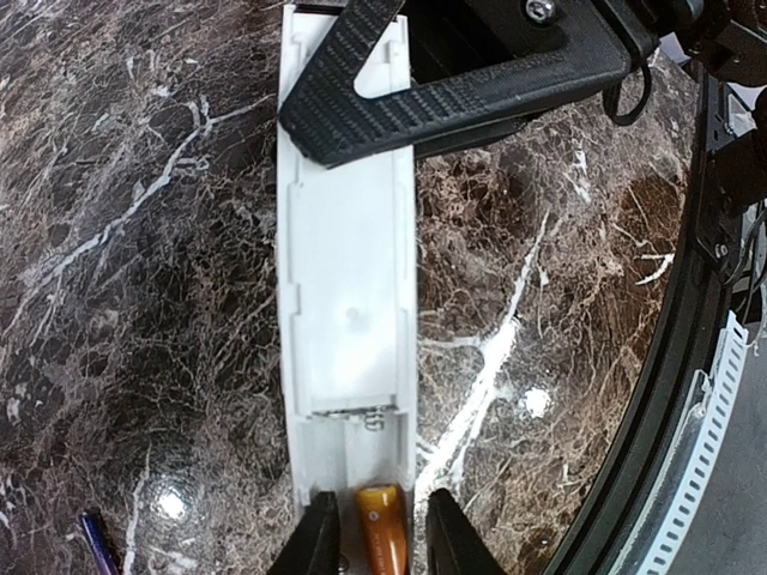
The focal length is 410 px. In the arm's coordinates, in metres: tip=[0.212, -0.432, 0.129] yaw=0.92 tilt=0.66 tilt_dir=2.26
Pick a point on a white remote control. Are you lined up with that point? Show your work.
White remote control: pixel (349, 301)
Going straight down, the gripper lands at: (383, 507)
Error right in the image ≈ -0.009 m
Error up in the image ≈ 0.048 m
Image right, in the arm's axes = (cos(yaw), sin(yaw)) = (cos(0.92), sin(0.92)) = (0.606, 0.796)
Image up, in the arm's axes = (-sin(yaw), cos(yaw)) = (-0.796, 0.606)
Move = error right · image right + error up · image up = -0.009 · (0.606, 0.796) + 0.048 · (-0.796, 0.606) = (-0.044, 0.022) m
New position = tip + move = (0.212, -0.432) + (-0.044, 0.022) = (0.168, -0.410) m
Length of the move = √((-0.044)² + 0.022²) = 0.049 m
Lined up (within 0.02 m)? 0.049 ≥ 0.02, so no
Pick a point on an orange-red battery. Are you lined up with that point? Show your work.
Orange-red battery: pixel (384, 543)
Going straight down, the gripper lands at: (383, 507)
Error right in the image ≈ -0.001 m
Error up in the image ≈ -0.007 m
Image right, in the arm's axes = (cos(yaw), sin(yaw)) = (cos(0.92), sin(0.92)) = (0.606, 0.796)
Image up, in the arm's axes = (-sin(yaw), cos(yaw)) = (-0.796, 0.606)
Move = error right · image right + error up · image up = -0.001 · (0.606, 0.796) + (-0.007) · (-0.796, 0.606) = (0.005, -0.005) m
New position = tip + move = (0.212, -0.432) + (0.005, -0.005) = (0.217, -0.437) m
Length of the move = √(0.005² + (-0.005)²) = 0.007 m
Lined up (within 0.02 m)? 0.007 < 0.02, so yes
